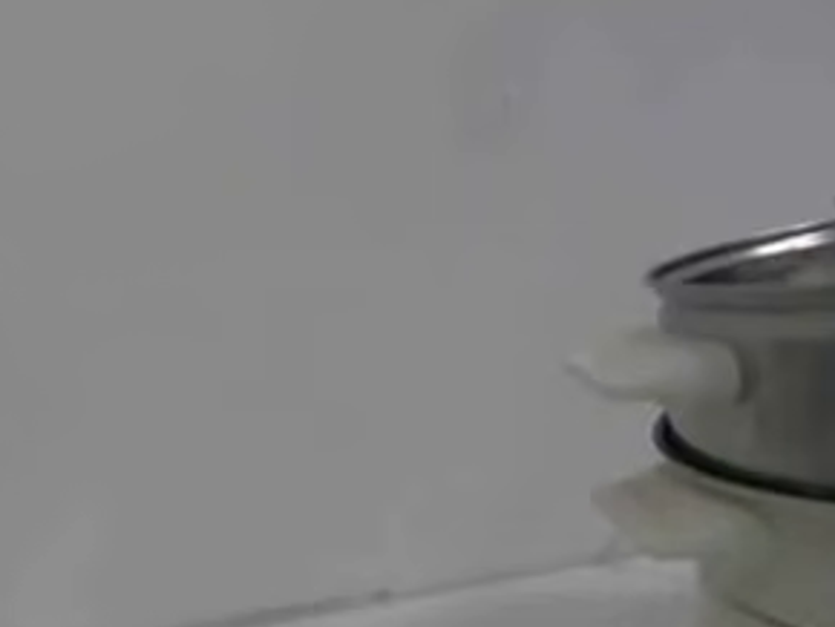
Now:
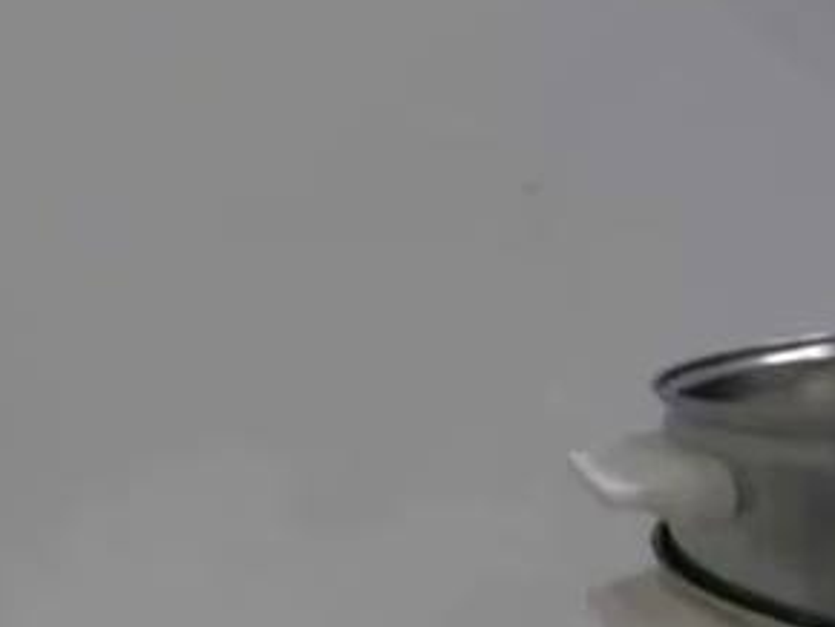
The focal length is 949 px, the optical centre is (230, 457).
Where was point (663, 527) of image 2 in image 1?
[666, 421]
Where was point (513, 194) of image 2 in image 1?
[486, 110]
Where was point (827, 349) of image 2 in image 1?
[815, 238]
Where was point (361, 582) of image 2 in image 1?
[359, 515]
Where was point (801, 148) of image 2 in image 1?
[772, 43]
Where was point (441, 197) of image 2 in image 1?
[414, 119]
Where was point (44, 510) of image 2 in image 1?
[36, 468]
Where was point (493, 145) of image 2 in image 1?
[462, 62]
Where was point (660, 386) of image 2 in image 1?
[654, 280]
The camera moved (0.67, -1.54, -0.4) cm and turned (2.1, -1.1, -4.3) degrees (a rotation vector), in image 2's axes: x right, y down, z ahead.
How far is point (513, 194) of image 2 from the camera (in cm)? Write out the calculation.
Same point in image 1: (486, 110)
Lens distortion: small
Corrected for the turn = (486, 110) rotated by (-2.1, 1.1, 4.3) degrees = (526, 168)
Disparity in y = 168 - 194 = -26 px
Pixels from centre = 168 - 457 = -289 px
Depth = (focal length * move down - pixels from centre * move ahead) / disparity = (949 * (-1.54) - (-289) * (-0.4)) / (-26) = (-1461.46 - 115.6) / (-26) = -1577.06 / (-26) = 60.7 cm
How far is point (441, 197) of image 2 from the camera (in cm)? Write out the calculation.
Same point in image 1: (414, 119)
Lens distortion: small
Corrected for the turn = (414, 119) rotated by (-2.1, 1.1, 4.3) degrees = (454, 172)
Disparity in y = 172 - 197 = -25 px
Pixels from centre = 172 - 457 = -285 px
Depth = (focal length * move down - pixels from centre * move ahead) / disparity = (949 * (-1.54) - (-285) * (-0.4)) / (-25) = (-1461.46 - 114) / (-25) = -1575.46 / (-25) = 63.0 cm
